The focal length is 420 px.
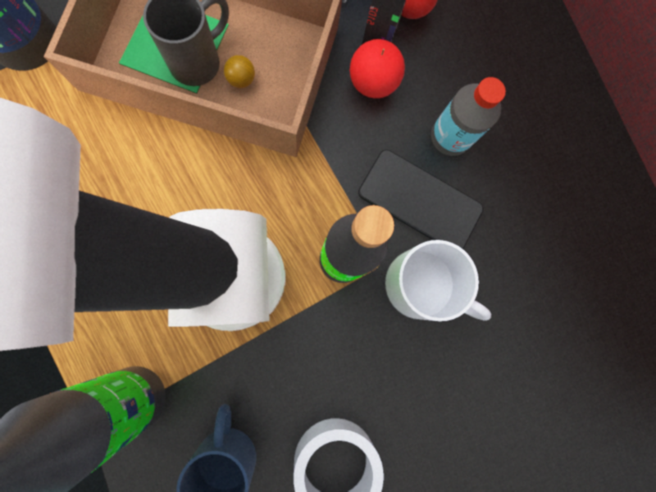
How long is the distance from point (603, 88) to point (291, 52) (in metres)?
0.451

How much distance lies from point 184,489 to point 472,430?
0.342 metres

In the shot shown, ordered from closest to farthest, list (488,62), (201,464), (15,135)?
(15,135)
(201,464)
(488,62)

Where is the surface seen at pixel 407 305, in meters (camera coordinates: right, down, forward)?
(0.089, 0.066, 0.470)

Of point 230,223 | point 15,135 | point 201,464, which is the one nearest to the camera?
point 15,135

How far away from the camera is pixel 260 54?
22.67 inches

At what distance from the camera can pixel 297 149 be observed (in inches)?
21.40

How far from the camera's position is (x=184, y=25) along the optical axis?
0.534 metres

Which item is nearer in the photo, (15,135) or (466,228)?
(15,135)

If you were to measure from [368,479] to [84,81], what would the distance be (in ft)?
1.919

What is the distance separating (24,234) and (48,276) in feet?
0.072

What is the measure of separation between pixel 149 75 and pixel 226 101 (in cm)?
10.7

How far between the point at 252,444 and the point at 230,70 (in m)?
0.461

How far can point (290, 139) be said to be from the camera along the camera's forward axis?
507 millimetres

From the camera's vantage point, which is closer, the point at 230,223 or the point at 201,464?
the point at 230,223

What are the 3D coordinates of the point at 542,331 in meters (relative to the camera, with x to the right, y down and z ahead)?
(0.281, 0.112, 0.550)

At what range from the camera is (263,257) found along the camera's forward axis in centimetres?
41.8

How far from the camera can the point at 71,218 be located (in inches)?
8.36

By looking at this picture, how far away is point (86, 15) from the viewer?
1.694ft

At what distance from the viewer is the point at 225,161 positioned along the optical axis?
0.553 meters

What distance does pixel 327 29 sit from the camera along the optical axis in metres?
0.509

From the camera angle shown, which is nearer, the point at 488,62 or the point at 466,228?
the point at 466,228

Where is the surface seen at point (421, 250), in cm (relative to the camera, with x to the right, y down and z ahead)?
(12.1, 0.6, 54.1)
